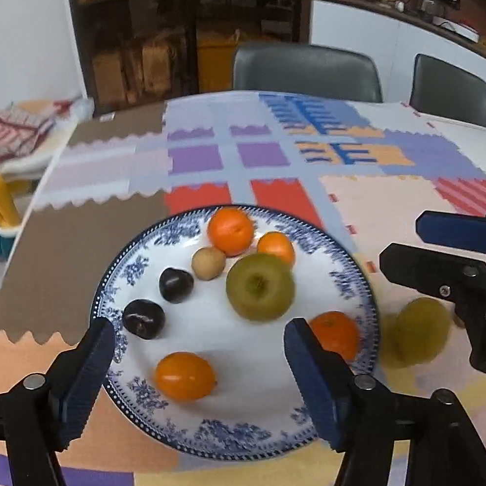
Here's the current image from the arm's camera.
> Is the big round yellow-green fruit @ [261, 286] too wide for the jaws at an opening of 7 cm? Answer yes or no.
no
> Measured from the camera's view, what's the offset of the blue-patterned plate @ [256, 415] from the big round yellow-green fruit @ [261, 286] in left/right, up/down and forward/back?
left 0.5 cm, then down 7.9 cm, then back 2.7 cm
